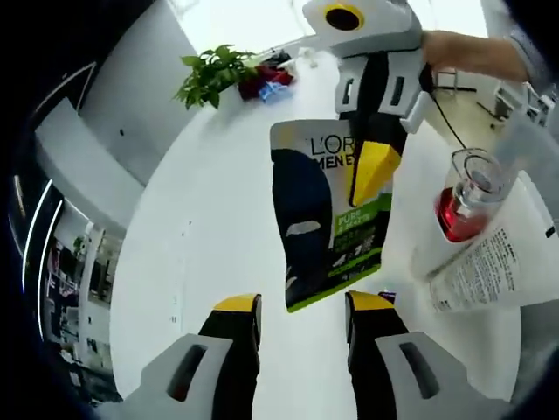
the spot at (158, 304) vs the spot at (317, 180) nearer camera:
spot at (317, 180)
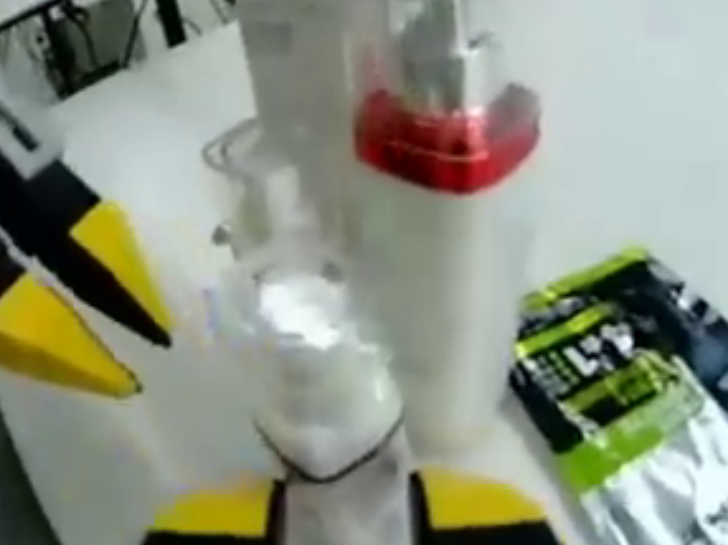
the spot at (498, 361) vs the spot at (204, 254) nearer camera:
spot at (498, 361)
